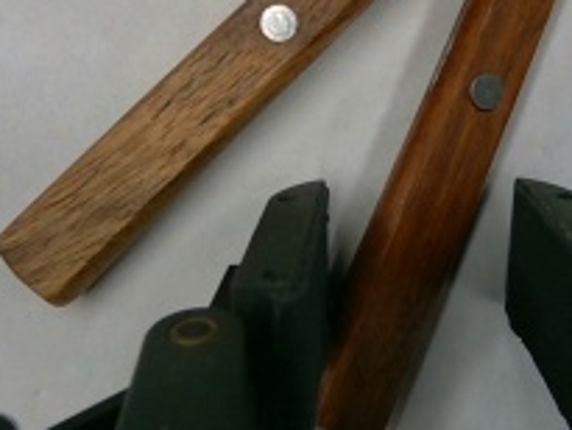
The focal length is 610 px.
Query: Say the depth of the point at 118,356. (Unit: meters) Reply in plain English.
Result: The range from the camera to the point at 118,356 is 0.12 m.
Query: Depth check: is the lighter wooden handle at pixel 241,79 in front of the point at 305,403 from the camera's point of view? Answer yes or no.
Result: No.
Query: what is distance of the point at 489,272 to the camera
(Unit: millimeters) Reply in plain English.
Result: In this image, the depth of the point at 489,272 is roughly 104 mm.
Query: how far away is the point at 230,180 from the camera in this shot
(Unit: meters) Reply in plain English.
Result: From where the picture was taken, the point at 230,180 is about 0.11 m away.
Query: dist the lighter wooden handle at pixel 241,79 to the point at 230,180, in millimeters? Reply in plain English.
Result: The estimated distance from the point at 230,180 to the lighter wooden handle at pixel 241,79 is 20 mm.
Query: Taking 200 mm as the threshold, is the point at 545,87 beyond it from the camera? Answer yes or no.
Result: No.
